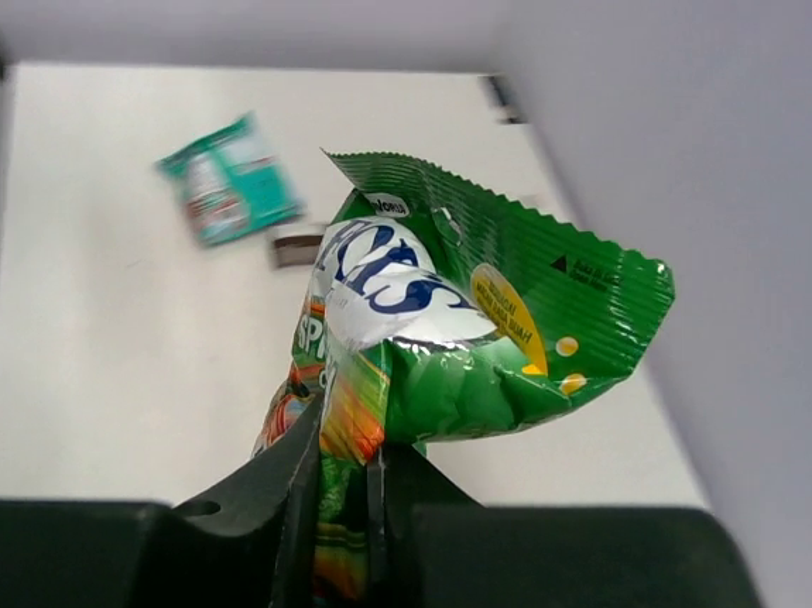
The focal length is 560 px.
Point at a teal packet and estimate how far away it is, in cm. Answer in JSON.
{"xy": [229, 179], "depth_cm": 64.1}
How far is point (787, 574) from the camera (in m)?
0.53
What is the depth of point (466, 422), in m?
0.11
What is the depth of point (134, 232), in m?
0.61
